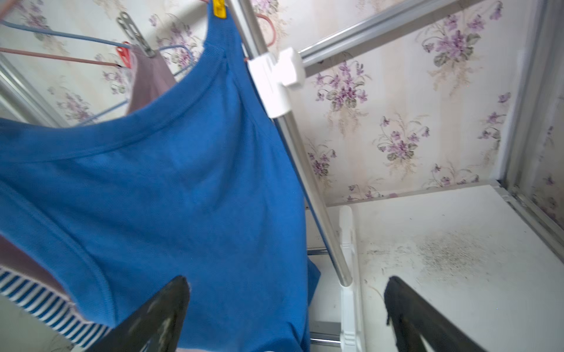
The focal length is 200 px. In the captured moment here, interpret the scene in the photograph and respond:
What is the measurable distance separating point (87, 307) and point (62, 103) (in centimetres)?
76.3

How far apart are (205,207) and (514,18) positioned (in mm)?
593

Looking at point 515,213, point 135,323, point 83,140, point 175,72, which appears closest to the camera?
point 135,323

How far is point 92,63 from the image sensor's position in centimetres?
54.4

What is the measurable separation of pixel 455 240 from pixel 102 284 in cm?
55.2

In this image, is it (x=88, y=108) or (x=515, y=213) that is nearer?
(x=515, y=213)

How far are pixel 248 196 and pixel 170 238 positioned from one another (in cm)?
11.1

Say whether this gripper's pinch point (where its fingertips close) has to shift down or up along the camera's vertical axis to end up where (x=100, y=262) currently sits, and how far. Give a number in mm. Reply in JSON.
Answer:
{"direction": "down", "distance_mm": 24}

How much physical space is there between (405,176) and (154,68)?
0.613m

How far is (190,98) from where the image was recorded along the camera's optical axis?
0.224m

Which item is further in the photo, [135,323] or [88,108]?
[88,108]

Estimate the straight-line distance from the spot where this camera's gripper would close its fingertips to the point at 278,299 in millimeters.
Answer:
273

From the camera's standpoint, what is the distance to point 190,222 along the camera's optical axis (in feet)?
0.808

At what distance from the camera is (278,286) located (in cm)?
32.7

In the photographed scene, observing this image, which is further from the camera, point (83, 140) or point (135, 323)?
point (83, 140)

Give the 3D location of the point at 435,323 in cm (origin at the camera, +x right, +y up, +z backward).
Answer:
(5.2, -4.7, -6.7)

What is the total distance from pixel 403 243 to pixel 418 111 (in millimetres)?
284

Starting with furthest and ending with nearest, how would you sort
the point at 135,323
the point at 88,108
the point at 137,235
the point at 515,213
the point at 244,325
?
the point at 88,108
the point at 515,213
the point at 244,325
the point at 137,235
the point at 135,323

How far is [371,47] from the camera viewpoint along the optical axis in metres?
0.418

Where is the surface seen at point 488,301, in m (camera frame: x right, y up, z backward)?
(0.321, -0.186, -0.310)

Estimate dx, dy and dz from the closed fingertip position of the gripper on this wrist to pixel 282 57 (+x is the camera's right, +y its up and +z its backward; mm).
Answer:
(-2, 144, -72)

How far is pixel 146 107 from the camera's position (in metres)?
0.197

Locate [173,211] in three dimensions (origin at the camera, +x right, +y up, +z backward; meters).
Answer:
(-0.130, -0.040, -0.232)

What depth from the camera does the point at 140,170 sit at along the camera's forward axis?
0.199 meters

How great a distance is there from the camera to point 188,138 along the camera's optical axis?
0.226 m

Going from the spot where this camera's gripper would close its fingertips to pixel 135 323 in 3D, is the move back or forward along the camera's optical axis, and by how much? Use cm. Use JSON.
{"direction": "back", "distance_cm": 2.8}

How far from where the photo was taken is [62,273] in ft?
0.544
